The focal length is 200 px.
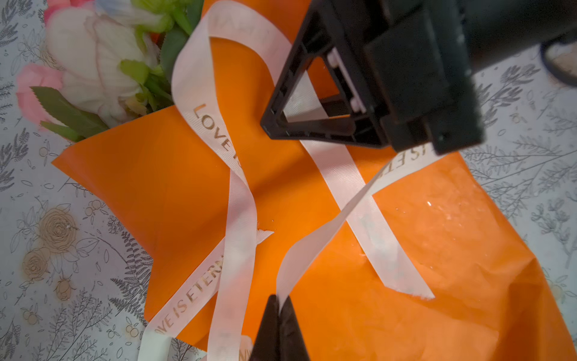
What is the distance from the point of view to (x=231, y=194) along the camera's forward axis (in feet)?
0.52

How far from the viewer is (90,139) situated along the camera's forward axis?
0.14 meters

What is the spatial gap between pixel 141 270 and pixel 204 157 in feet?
0.45

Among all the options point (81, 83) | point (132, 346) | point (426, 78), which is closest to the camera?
point (426, 78)

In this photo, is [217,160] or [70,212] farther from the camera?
[70,212]

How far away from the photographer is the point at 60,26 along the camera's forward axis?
127 millimetres

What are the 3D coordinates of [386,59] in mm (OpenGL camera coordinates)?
(34, 39, -64)

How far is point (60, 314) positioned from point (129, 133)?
20.7cm

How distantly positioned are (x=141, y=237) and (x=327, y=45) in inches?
7.07

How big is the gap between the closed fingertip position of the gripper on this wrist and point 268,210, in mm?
76

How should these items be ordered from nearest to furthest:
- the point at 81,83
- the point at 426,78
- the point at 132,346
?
the point at 426,78 → the point at 81,83 → the point at 132,346

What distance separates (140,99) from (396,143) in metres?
0.18

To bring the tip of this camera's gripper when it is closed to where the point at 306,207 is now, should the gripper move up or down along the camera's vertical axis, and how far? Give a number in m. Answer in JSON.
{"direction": "up", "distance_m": 0.037}

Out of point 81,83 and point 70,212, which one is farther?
point 70,212

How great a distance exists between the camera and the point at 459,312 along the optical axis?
14.6 cm

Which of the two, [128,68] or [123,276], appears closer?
[128,68]

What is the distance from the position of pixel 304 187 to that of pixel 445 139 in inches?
3.86

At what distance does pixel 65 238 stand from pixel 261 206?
0.21m

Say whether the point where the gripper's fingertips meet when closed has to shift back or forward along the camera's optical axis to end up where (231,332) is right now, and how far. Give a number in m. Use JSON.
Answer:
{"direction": "forward", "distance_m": 0.053}

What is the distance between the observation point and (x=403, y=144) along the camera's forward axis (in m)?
0.09

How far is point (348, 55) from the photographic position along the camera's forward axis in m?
0.07

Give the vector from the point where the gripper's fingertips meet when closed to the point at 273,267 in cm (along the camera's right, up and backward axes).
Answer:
(-0.5, -0.9, -6.9)

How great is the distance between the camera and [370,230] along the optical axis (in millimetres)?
156

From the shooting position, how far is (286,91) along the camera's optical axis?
108 mm

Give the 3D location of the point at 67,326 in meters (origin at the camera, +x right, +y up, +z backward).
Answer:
(-0.218, -0.131, -0.205)

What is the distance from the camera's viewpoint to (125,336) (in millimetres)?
201

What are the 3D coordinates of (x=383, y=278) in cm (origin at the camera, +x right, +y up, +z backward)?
(8.0, -6.4, -15.5)
